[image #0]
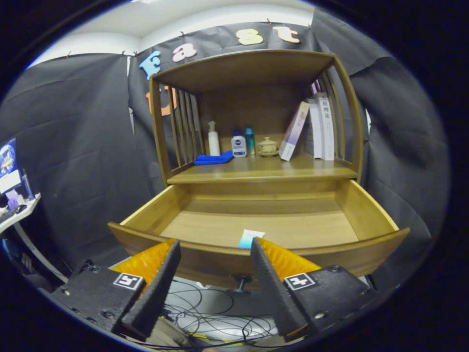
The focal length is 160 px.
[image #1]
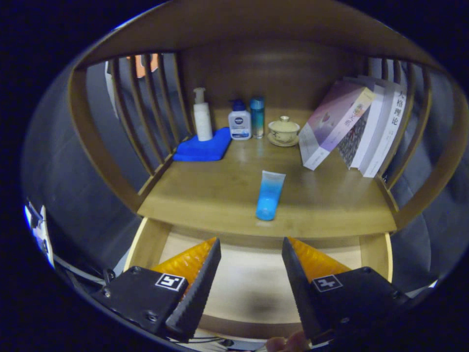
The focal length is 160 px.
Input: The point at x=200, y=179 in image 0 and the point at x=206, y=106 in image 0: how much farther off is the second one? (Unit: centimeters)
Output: 25.0
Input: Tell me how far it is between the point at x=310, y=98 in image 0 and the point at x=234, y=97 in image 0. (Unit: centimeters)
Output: 33.9
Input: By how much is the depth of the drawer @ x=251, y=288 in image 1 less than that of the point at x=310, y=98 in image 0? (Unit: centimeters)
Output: 22.2
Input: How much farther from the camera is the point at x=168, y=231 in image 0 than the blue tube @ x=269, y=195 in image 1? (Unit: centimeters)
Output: 12.3
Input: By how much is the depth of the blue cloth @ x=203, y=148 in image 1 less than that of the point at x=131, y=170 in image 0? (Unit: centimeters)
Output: 67.8
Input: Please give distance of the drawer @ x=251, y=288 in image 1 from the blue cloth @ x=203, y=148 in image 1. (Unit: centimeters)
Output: 39.0
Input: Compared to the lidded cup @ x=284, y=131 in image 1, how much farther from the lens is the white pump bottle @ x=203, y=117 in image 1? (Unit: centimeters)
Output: 5.8
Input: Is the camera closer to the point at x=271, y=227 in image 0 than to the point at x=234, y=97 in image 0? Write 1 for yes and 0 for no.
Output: 1
